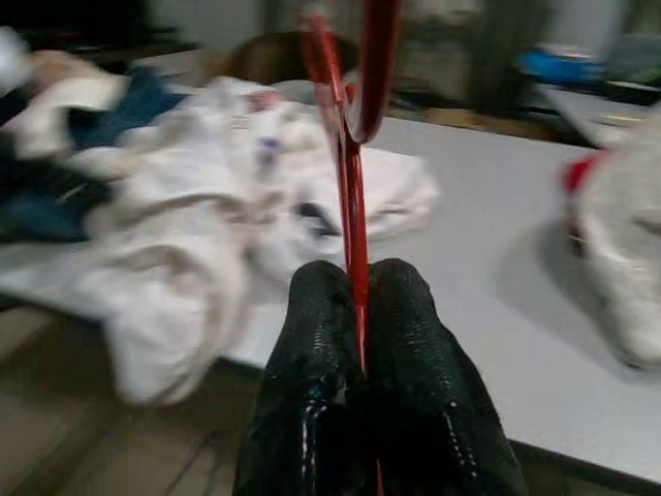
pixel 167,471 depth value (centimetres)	86.5
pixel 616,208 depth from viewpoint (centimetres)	32.8
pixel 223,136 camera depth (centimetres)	40.1
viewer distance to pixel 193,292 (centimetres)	29.7
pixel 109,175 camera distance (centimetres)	36.8
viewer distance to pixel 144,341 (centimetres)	26.8
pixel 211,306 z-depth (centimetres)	29.8
